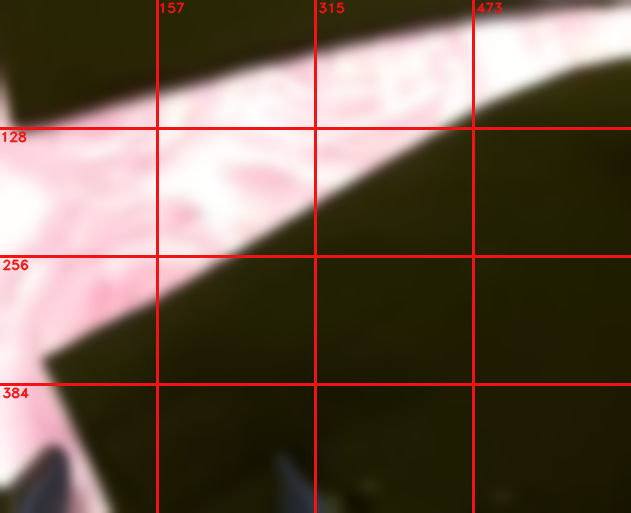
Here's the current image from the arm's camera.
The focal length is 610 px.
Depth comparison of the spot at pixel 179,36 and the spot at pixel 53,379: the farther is the spot at pixel 179,36.
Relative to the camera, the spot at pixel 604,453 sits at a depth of 19.1 cm.
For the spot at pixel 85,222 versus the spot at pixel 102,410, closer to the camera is the spot at pixel 102,410.
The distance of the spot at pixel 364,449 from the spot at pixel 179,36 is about 18.3 cm.
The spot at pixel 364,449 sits 18.5 cm from the camera.
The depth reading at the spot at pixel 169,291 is 20.6 cm.
